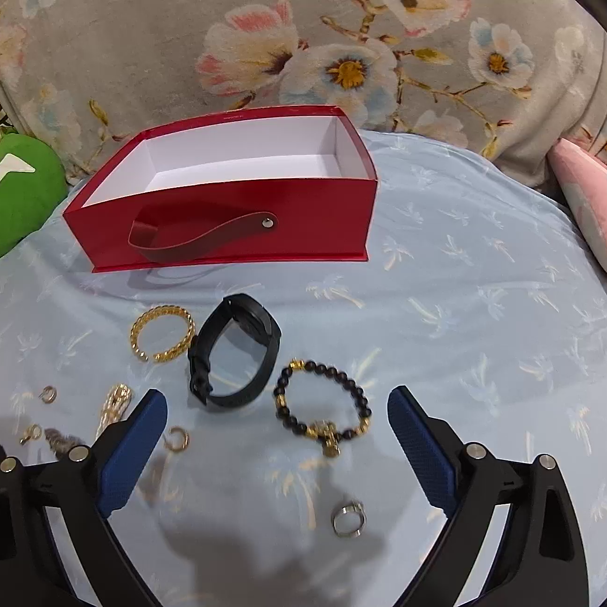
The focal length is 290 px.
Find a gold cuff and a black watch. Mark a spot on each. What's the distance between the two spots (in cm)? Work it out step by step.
Gold cuff: at (161, 310), depth ≈ 25.0 cm
Black watch: at (242, 308), depth ≈ 19.9 cm
Difference across the image ≈ 8.2 cm
Depth difference = 25.0 - 19.9 = 5.1 cm
Distance = √(difference across the image² + depth difference²) = √(8.2² + 5.1²) = 9.7 cm
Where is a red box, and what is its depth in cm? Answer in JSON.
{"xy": [265, 184], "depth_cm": 22.0}
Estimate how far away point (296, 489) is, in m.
0.152
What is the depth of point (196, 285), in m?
0.272
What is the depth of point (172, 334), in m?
0.235
